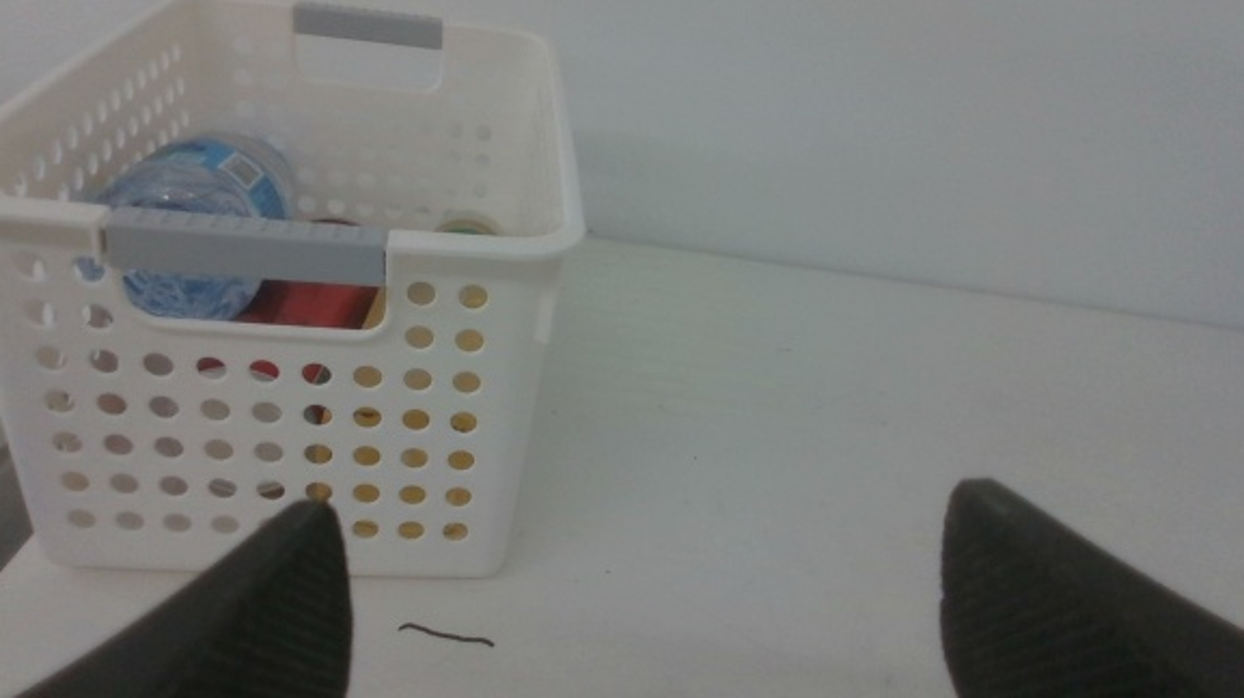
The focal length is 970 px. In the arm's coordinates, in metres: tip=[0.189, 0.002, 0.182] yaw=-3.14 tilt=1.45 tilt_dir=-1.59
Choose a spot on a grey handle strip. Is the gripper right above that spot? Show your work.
Grey handle strip: at (367, 24)
Where the gripper would land: below the picture
Offset right in the picture ≈ -0.119 m
Offset up in the picture ≈ 0.410 m
Picture right, in the arm's axes = (cos(yaw), sin(yaw)) = (cos(-3.14), sin(-3.14)) = (-1.000, -0.002)
Picture up, in the arm's axes = (-sin(yaw), cos(yaw)) = (0.002, -1.000)
Move = offset right * picture right + offset up * picture up = -0.119 * (-1.000, -0.002) + 0.410 * (0.002, -1.000) = (0.120, -0.410) m
Target = tip + move = (0.189, 0.002) + (0.120, -0.410) = (0.309, -0.408) m
Length of the move = sqrt(0.120^2 + (-0.410)^2) = 0.427 m
Lined up (within 0.02 m)? 0.427 >= 0.02, so no
